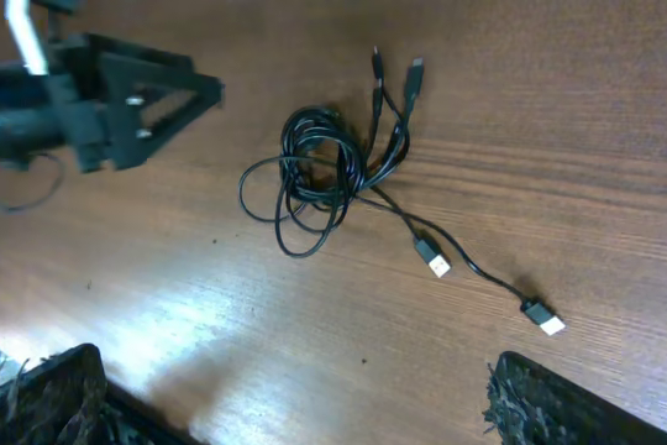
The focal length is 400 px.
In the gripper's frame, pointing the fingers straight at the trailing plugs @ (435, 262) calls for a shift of 9.9 cm right and 8.1 cm down.
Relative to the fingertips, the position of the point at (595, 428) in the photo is lower.
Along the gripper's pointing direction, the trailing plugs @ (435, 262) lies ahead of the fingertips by 18.9 cm.
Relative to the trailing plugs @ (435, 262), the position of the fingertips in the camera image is lower.
